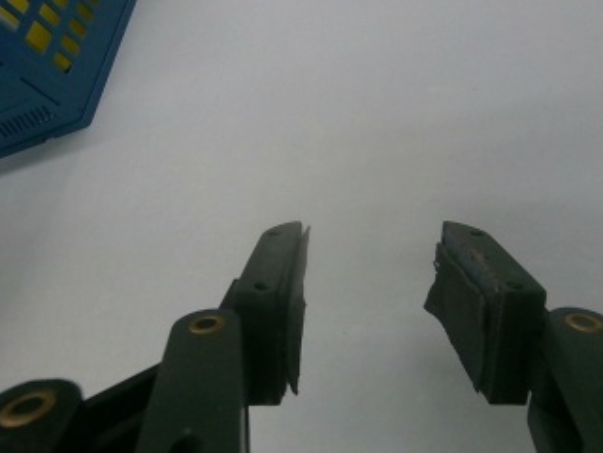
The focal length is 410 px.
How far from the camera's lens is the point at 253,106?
226mm

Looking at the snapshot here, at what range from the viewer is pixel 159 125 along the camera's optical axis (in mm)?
261

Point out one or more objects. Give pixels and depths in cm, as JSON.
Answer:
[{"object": "blue holder", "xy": [21, 65], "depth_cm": 26.6}]

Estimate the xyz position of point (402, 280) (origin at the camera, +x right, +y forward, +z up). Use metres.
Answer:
(0.037, 0.146, -0.020)

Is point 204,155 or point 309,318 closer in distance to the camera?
point 309,318

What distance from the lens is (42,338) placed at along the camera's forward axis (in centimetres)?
22.8

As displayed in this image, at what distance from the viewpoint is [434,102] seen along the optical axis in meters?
0.172

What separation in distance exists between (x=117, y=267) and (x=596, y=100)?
0.753ft

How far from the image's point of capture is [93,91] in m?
0.306

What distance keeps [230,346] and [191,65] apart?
25.1cm

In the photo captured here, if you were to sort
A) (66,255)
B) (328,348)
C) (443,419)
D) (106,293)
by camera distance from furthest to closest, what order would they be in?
(66,255) > (106,293) > (328,348) > (443,419)

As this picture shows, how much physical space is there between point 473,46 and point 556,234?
9.5 cm

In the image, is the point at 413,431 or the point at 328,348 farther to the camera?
the point at 328,348

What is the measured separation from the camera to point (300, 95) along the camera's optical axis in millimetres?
213

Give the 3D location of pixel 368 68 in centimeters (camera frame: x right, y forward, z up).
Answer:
(3.3, 19.8, 7.7)

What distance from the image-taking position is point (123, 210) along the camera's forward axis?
0.242 metres

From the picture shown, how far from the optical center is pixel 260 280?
0.078m

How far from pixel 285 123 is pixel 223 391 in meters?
0.170
